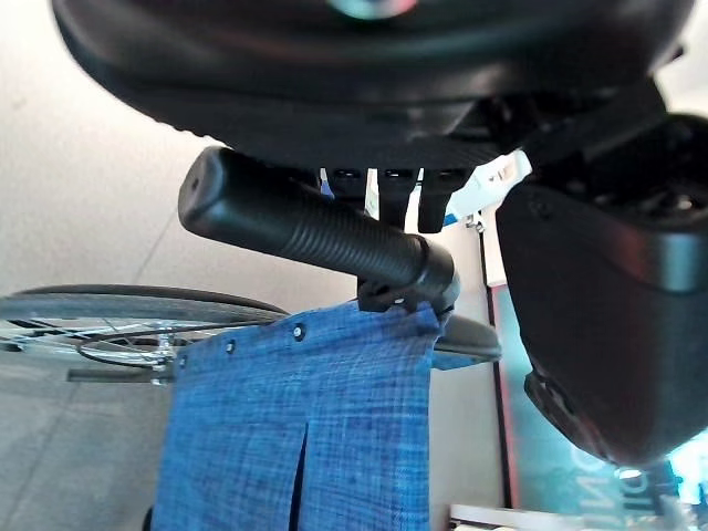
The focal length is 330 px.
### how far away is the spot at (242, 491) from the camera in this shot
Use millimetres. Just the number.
210

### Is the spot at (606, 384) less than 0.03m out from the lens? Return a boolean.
false

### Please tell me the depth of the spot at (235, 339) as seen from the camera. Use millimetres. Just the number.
281

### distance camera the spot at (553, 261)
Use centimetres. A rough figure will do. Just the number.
6

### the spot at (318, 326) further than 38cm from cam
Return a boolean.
false

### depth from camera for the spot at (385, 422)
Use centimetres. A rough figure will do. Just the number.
16

